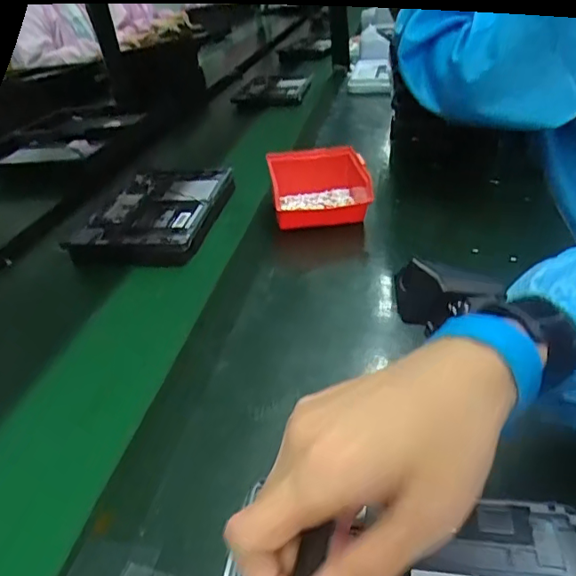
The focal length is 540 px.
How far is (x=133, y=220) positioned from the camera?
748mm

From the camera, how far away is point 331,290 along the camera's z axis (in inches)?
23.07

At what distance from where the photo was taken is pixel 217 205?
796 millimetres

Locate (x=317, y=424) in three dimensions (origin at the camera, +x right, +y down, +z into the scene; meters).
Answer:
(0.013, 0.058, 0.229)

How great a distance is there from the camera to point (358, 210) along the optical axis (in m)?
0.677

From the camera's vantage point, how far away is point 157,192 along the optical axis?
0.845m

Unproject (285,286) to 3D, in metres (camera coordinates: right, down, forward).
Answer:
(-0.002, -0.001, 0.594)

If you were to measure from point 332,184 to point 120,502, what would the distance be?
54.0 centimetres

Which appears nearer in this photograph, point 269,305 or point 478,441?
point 478,441

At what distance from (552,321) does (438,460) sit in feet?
0.328

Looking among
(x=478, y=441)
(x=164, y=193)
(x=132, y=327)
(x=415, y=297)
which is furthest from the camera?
(x=164, y=193)

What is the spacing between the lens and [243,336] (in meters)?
0.511

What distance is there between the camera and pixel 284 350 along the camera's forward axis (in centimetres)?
49.2

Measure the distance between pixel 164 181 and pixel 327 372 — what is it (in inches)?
21.16

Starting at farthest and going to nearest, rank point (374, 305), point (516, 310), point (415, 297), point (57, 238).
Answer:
point (57, 238), point (374, 305), point (415, 297), point (516, 310)

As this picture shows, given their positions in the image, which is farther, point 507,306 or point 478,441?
point 507,306

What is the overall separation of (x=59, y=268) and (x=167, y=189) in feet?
0.728

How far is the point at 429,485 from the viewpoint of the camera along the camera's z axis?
0.209m

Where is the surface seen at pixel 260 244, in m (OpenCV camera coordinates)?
(-0.034, -0.055, 0.680)

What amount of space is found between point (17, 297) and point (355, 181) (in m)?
0.471

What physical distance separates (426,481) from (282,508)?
0.057m

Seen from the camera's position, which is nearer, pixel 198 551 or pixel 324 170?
pixel 198 551

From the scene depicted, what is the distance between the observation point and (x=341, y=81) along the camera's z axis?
5.603 feet
